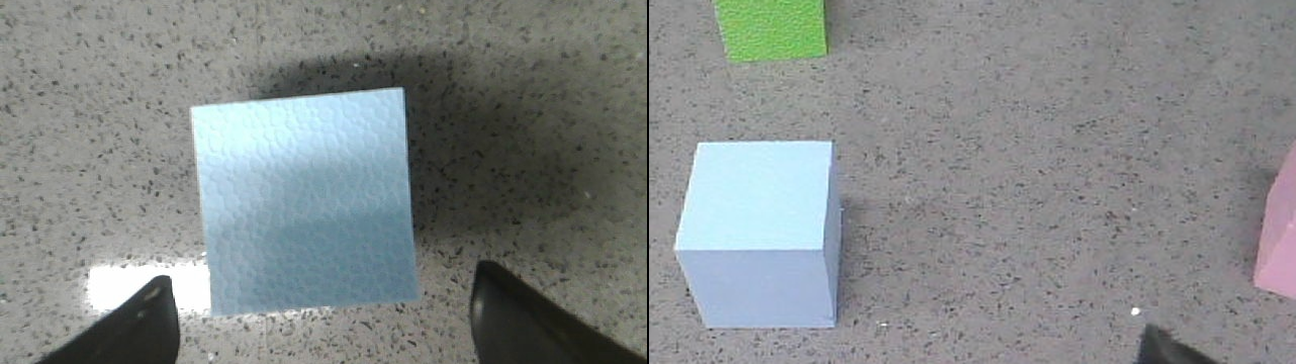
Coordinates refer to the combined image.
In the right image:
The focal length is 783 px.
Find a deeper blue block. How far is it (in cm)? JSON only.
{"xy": [760, 231], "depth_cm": 31.6}
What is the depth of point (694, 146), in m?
0.436
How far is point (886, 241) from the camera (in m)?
0.388
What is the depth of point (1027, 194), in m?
0.402
